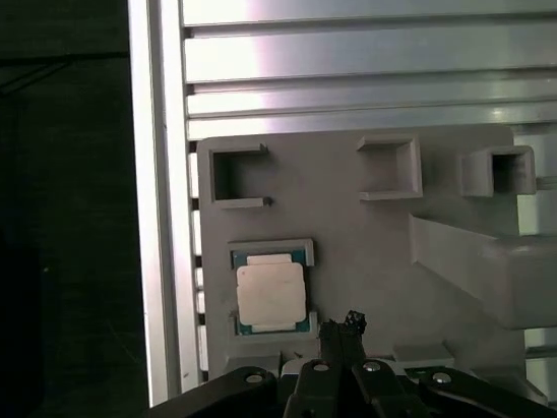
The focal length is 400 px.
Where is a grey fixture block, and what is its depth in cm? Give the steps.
Position in the image: (516, 178)
Edge pixels: (461, 173), (533, 168)
Size in the image = sqrt((533 - 461)^2 + (173 - 168)^2) = 72 px
Physical size: about 4.3 cm
Depth = focal length * physical size / size in the image = 400 * 4.3 / 72 = 23.9 cm
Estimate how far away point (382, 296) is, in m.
0.275
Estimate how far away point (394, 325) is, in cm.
27.5
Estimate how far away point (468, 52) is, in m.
0.284
